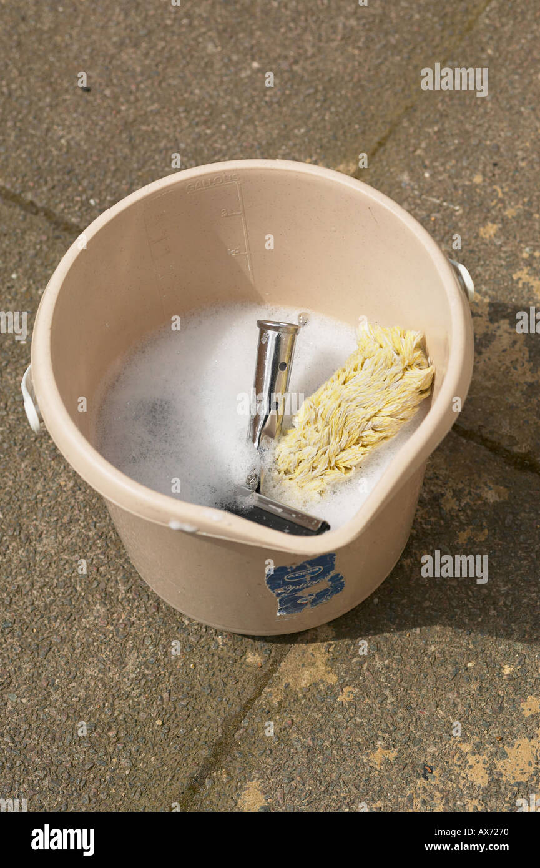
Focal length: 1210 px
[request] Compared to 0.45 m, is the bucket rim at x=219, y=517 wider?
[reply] No.
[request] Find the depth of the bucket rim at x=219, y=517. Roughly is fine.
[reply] 0.75 m.
